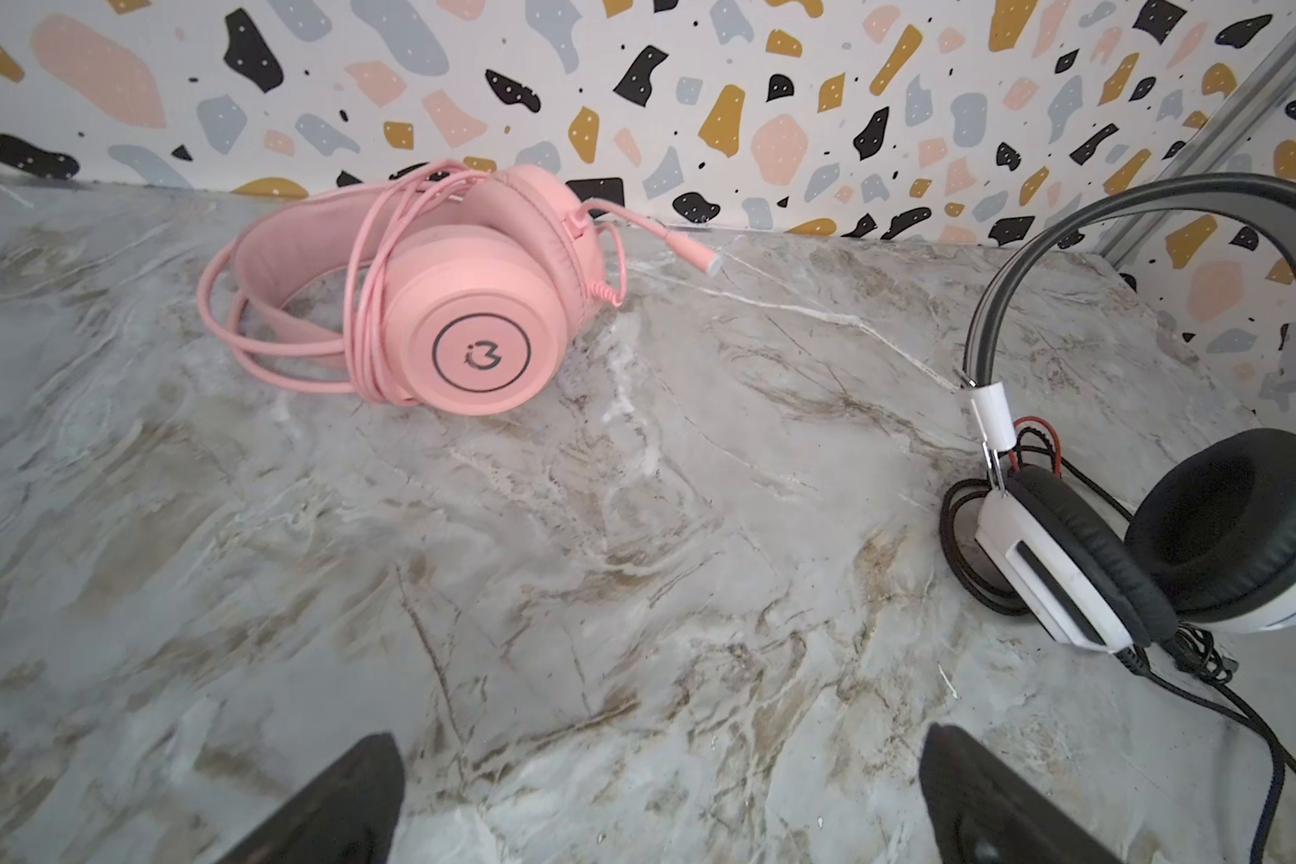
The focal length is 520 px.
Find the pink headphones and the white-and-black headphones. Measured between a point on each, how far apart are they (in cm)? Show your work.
Pink headphones: pixel (484, 282), depth ≈ 26.1 cm
White-and-black headphones: pixel (1249, 546), depth ≈ 24.1 cm
Difference in the image plane ≈ 37.7 cm
Depth difference = 26.1 − 24.1 = 2.0 cm
Total distance = √(difference in the image plane² + depth difference²) = √(37.7² + 2.0²) = 37.8 cm
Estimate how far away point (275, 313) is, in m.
0.284
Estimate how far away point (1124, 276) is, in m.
0.683
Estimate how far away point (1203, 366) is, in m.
0.555
